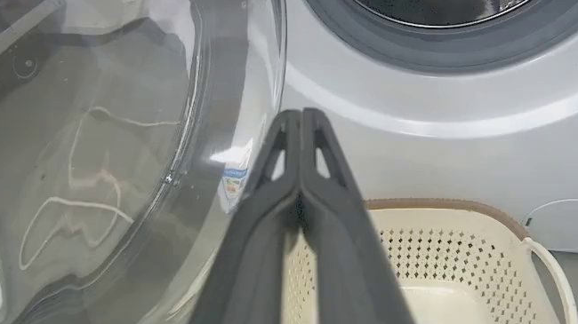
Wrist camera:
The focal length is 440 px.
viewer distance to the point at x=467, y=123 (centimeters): 51
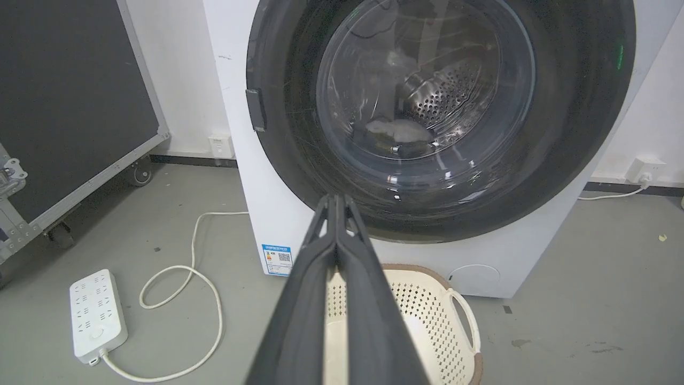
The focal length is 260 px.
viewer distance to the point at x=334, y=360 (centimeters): 52
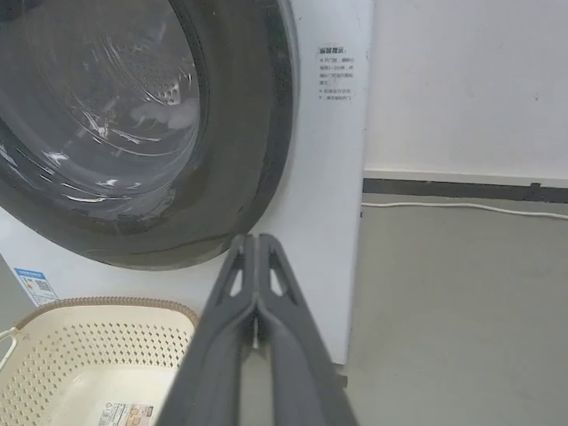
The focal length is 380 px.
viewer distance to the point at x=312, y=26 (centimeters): 33
